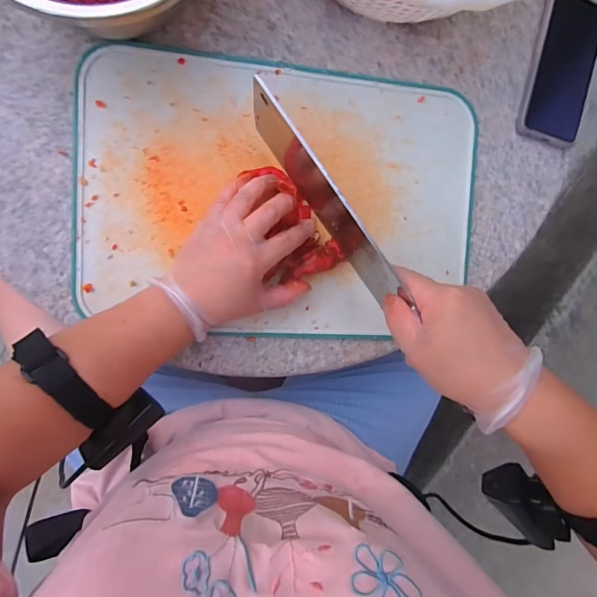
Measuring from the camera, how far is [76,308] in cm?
37.8

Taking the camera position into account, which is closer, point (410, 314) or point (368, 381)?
point (410, 314)

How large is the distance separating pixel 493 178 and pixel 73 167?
441 mm

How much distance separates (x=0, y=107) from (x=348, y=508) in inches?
17.54

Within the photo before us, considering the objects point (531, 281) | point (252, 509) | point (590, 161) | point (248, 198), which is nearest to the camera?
point (252, 509)

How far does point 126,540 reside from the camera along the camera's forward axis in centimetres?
20.8

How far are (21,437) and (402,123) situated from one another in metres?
0.432

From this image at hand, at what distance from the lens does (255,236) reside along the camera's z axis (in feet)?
1.099

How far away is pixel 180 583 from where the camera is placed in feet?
0.632

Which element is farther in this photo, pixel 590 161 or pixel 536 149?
pixel 590 161

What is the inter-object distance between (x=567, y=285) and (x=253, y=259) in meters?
0.884

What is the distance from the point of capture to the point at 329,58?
408 mm

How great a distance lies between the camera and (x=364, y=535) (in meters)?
0.229

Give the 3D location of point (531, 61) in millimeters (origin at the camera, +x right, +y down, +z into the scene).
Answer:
(259, -264, 441)

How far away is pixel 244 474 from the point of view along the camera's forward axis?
0.294 meters

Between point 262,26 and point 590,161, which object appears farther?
point 590,161

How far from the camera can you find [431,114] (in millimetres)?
426

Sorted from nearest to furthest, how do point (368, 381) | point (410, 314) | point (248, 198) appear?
point (410, 314) < point (248, 198) < point (368, 381)

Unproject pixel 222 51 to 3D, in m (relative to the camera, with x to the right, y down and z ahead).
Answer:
(-0.074, -0.241, 0.385)

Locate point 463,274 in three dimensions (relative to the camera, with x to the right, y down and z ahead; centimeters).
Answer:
(18.5, -2.6, 44.4)

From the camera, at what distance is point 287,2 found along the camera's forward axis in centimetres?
39.7

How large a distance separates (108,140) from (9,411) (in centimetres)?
25.0

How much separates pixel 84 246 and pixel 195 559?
289mm
